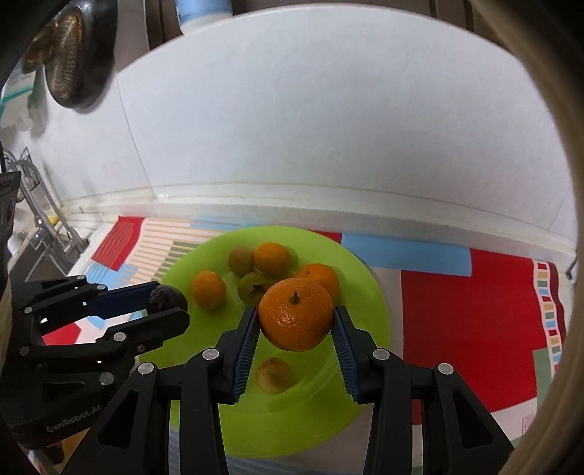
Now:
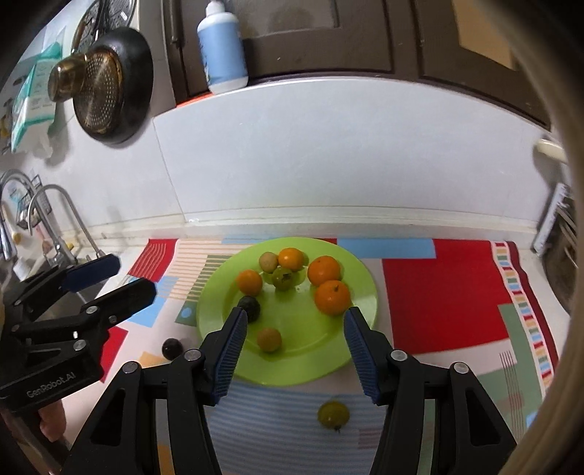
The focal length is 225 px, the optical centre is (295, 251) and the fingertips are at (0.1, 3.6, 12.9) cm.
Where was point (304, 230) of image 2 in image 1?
[296, 217]
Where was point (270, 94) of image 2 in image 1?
[251, 30]
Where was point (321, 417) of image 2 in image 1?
out of view
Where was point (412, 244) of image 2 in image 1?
[442, 252]
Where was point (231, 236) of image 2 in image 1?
[203, 218]
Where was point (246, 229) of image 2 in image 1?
[220, 211]
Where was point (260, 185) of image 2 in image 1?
[239, 153]
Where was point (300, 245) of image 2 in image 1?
[289, 239]
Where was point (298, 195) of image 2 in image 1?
[289, 169]
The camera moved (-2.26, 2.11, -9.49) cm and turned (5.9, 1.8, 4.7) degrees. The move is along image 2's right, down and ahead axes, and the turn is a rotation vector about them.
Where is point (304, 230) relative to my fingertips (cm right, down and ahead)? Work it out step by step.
In image 1: (296, 217)
Lens distortion: small
With the camera's turn undone = (296, 217) rotated by (-5.9, -1.8, -4.7) degrees = (287, 241)
Shift in x = 287 - 304 = -17 px
Pixels from centre = 287 - 295 = -8 px
Depth = (focal length * move right - pixels from centre * move ahead) / shift = (225 * (-2.26) - (-8) * (-9.49)) / (-17) = (-508.5 - 75.92) / (-17) = -584.42 / (-17) = 34.4 cm
Right of the camera ≈ 1.5 cm
Down from the camera ≈ -3.3 cm
From the fingertips = (right, down, depth) - fingertips = (1.5, -3.3, 34.4) - (0.1, 3.6, 12.9) = (1.4, -6.9, 21.5) cm
Between the fingers? no
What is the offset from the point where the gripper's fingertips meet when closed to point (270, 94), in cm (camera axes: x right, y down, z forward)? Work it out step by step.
In image 1: (251, 30)
Lens distortion: too large to triangulate
Depth ≈ 22.9 cm
Right of the camera ≈ -3.1 cm
Down from the camera ≈ -19.5 cm
From the fingertips = (right, down, depth) - fingertips = (-3.1, -19.5, 22.9) - (0.1, 3.6, 12.9) = (-3.2, -23.1, 10.0) cm
Between the fingers? no
